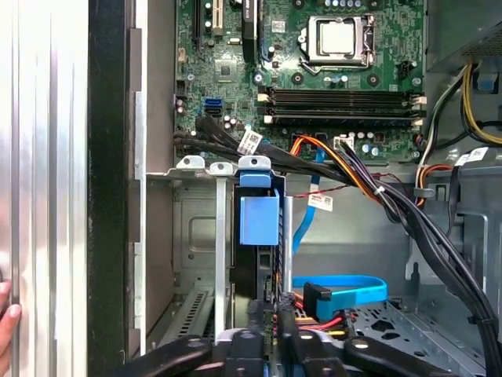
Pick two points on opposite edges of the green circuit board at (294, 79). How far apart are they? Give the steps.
True span: about 24.0 cm
Edge pixels: (177, 79), (421, 81)
Span in the image = sqrt((421 - 177)^2 + (81 - 79)^2) = 244 px
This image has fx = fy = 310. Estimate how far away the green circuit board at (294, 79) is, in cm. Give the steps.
Distance = focal length * true span / span in the image = 310 * 24.0 / 244 = 30.5 cm
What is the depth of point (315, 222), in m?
0.33
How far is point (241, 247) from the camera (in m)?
0.17
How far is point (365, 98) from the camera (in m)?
0.30
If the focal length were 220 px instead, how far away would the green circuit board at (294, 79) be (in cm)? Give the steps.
Distance = focal length * true span / span in the image = 220 * 24.0 / 244 = 21.6 cm
